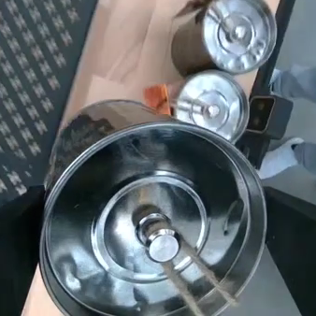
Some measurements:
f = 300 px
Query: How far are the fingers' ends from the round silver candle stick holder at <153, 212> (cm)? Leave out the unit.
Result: 1.1
